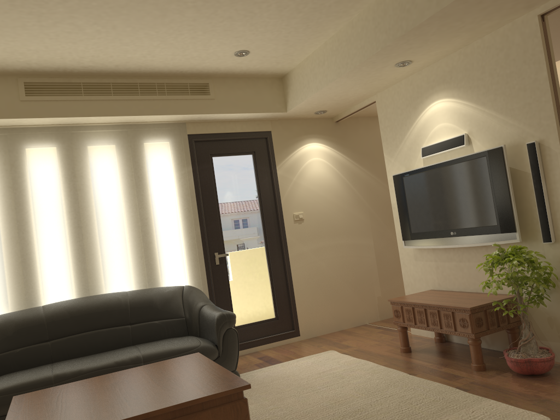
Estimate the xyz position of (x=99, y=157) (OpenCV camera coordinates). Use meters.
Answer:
(-1.81, -0.53, 4.87)

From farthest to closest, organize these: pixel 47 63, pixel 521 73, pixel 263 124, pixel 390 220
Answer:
pixel 390 220 → pixel 263 124 → pixel 47 63 → pixel 521 73

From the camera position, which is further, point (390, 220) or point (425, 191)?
point (390, 220)

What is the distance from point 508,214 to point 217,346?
259 centimetres

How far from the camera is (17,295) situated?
14.6ft

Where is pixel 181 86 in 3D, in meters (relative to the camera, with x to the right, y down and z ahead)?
(-1.04, -1.30, 5.12)

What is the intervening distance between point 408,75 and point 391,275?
8.65ft

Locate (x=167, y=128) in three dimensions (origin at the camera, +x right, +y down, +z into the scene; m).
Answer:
(-1.20, -0.87, 5.19)

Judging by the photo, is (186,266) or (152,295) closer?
(152,295)

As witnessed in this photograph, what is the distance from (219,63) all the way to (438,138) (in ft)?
7.32

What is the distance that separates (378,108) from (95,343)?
3.66 metres

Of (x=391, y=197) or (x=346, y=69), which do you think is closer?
(x=346, y=69)

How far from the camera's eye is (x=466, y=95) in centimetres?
416

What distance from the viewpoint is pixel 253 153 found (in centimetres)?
564

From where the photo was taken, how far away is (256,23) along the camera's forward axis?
402cm

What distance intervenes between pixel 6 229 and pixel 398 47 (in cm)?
382

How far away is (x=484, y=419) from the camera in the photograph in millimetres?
2841

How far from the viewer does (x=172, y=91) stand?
4960 mm

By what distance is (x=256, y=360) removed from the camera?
4.97 m

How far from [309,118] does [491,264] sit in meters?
3.03

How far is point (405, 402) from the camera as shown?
3.27 m

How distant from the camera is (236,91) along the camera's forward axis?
526 cm

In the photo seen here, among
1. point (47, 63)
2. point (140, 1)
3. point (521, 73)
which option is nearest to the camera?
point (140, 1)
